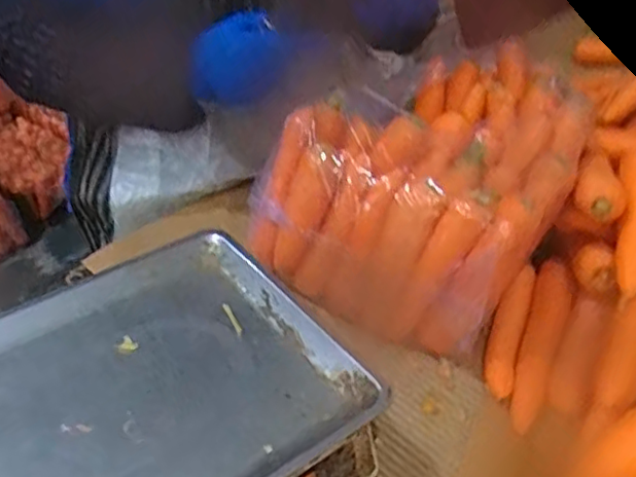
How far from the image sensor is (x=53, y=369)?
1.590 feet

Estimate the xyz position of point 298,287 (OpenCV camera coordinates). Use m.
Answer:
(-0.019, 0.049, 0.665)

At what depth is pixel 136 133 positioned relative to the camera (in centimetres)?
76.1

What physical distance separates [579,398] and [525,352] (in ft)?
0.207

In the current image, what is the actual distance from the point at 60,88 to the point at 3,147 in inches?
55.02

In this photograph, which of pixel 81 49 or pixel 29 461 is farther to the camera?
pixel 81 49

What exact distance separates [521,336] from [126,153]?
0.480 meters

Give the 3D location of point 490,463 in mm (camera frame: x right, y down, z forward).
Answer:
(136, 178, 523)

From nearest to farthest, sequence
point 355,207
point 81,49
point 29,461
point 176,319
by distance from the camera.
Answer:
point 29,461 → point 176,319 → point 355,207 → point 81,49

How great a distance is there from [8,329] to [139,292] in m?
0.101

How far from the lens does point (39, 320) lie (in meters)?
0.509

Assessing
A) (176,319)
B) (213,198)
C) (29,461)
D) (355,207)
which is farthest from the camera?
(213,198)

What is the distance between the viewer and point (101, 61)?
0.738m

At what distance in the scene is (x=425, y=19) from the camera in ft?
2.536

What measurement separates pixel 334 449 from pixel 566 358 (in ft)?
0.784

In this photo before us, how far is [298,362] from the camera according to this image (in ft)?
1.617

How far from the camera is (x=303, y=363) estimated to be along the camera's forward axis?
0.492 meters

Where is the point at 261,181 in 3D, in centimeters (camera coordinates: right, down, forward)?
(-5.4, -5.5, 63.6)

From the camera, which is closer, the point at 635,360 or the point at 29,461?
the point at 29,461

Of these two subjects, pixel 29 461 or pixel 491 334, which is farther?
pixel 491 334

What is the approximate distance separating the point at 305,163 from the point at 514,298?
0.236 meters

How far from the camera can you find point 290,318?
52.6 cm

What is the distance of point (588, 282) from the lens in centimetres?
59.0
